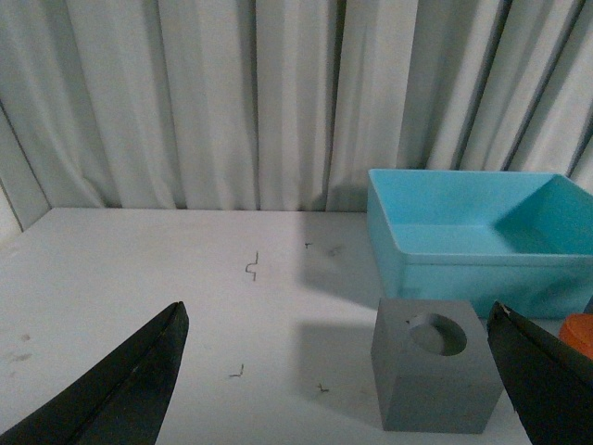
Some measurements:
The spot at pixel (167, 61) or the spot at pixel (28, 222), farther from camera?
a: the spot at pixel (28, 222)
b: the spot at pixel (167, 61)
a
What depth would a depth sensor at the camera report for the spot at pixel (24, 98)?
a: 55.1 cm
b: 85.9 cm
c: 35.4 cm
a
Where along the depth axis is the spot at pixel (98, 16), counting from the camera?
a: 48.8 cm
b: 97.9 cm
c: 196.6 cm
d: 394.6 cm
a
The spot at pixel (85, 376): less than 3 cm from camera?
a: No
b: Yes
a
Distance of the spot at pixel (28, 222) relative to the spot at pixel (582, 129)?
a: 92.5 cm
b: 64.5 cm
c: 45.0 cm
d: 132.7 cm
a
